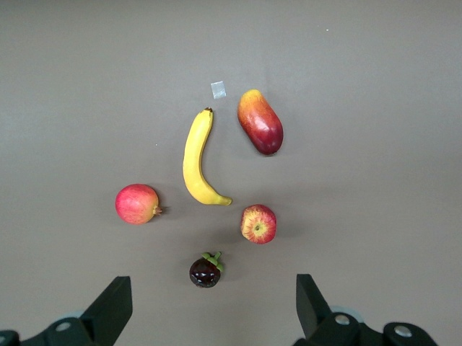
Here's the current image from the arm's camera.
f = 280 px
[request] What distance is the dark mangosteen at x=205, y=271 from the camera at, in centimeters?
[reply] About 54.0 cm.
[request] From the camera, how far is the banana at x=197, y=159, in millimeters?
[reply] About 523 mm.
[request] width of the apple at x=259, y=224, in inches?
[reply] About 2.5 in.
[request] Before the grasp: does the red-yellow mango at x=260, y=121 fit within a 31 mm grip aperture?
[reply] No.
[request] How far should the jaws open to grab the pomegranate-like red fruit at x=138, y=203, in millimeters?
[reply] About 77 mm.
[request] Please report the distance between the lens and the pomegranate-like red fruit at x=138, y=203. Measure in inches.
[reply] About 19.9 in.
